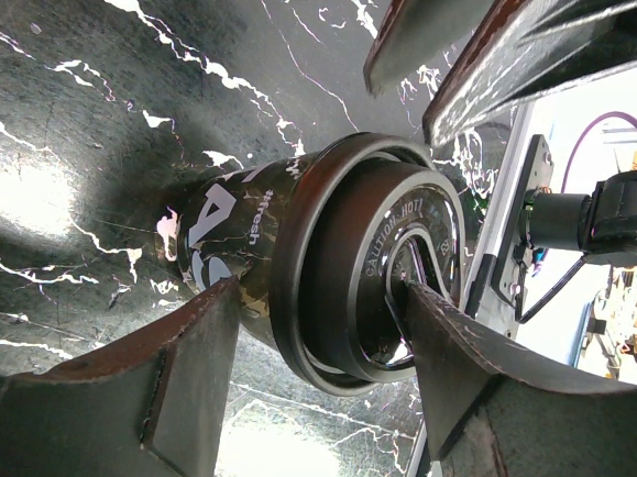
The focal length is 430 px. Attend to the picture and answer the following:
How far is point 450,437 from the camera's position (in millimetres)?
98

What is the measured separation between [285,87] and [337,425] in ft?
0.724

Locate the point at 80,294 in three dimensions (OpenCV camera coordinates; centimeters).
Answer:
(-9.4, 2.2, 17.1)

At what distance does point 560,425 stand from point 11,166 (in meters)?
0.176

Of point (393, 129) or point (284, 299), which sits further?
point (393, 129)

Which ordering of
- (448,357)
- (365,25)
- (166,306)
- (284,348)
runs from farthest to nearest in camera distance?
(365,25) → (166,306) → (284,348) → (448,357)

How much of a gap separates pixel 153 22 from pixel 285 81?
0.073m

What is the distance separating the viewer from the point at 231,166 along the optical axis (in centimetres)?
21.4

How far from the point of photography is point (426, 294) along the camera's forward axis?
129 millimetres

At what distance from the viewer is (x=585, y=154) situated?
0.655 m

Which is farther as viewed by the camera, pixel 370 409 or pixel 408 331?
pixel 370 409

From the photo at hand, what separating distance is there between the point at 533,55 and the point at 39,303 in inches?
7.49

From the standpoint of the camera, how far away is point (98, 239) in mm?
174

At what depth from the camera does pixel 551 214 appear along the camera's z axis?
44.7cm

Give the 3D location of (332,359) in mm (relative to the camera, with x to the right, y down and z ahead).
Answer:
(4, 35, 123)

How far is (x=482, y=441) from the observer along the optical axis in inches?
3.08

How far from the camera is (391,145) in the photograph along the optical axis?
0.137 metres

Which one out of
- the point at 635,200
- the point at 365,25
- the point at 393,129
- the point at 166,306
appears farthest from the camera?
the point at 635,200

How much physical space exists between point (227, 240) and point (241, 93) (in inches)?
3.84

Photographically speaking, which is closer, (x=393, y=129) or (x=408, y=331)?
(x=408, y=331)

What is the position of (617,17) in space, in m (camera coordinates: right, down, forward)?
(0.097, -0.072, 0.134)

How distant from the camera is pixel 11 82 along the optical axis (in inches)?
5.87

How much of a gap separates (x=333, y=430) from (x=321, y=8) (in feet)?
0.876
